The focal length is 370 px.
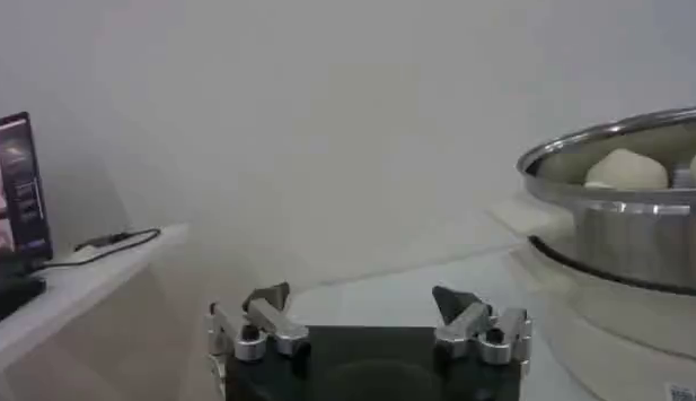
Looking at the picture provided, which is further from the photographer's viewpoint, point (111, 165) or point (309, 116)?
point (111, 165)

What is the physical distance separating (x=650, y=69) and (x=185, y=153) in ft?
2.624

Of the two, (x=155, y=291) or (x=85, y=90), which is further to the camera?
(x=155, y=291)

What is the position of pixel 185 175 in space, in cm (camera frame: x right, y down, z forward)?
(-32.4, -5.0, 73.4)

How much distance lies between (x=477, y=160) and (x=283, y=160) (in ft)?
1.148

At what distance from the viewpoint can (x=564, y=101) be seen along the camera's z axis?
599mm

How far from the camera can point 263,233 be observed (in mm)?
745

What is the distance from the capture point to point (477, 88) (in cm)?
61.4

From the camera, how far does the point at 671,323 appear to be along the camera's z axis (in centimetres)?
26.3

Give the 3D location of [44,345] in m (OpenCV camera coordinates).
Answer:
(-0.751, 0.357, 0.906)

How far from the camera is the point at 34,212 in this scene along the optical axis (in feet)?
2.034

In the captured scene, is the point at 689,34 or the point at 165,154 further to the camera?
the point at 165,154

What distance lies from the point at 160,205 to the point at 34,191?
0.667ft

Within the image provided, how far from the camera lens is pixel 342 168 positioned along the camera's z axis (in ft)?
2.253

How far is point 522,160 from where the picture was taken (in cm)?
40.4

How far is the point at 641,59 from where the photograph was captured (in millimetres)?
563

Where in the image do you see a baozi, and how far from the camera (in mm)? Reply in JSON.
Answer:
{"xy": [625, 167], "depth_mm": 400}

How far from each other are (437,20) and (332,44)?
0.174 metres
